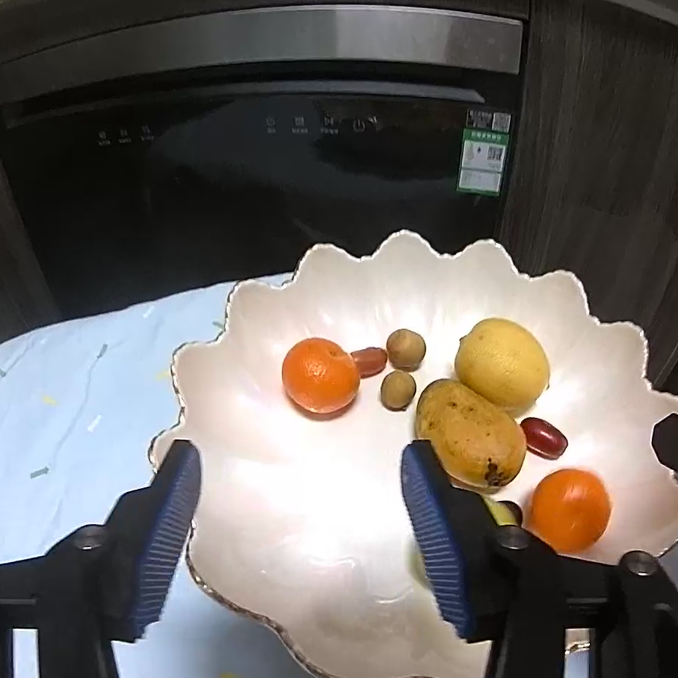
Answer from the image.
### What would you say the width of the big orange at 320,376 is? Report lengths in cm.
4.6 cm

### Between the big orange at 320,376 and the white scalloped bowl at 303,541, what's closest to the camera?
the white scalloped bowl

